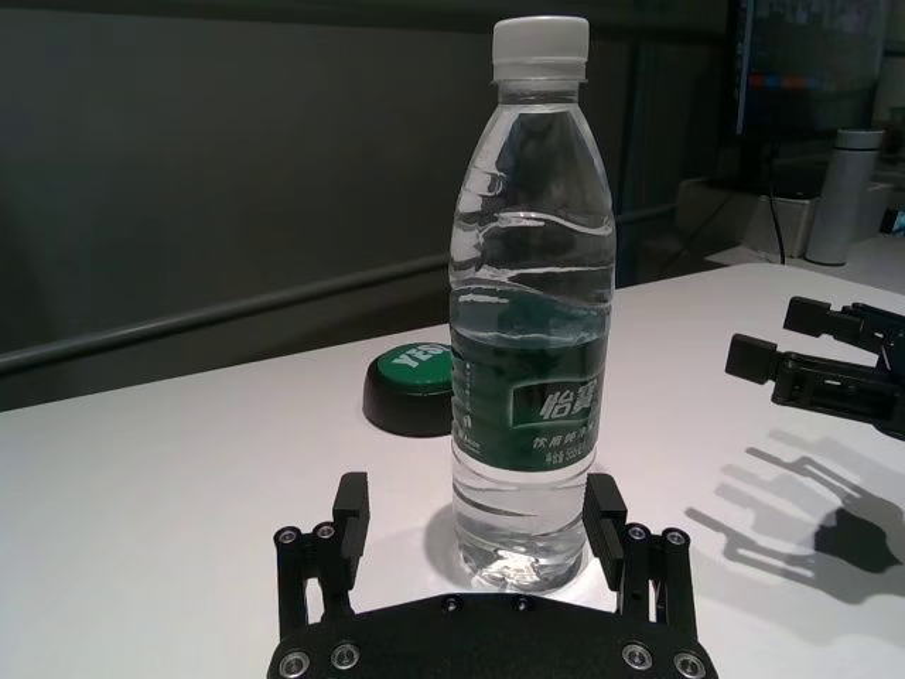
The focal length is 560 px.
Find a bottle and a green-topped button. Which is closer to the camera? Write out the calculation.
Bottle: pixel (532, 251), depth ≈ 19.1 cm
Green-topped button: pixel (410, 378), depth ≈ 36.6 cm
Compare the depths: 19.1 < 36.6
Closer to the camera: bottle
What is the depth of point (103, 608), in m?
0.24
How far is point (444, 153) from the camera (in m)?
1.05
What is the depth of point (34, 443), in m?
0.36
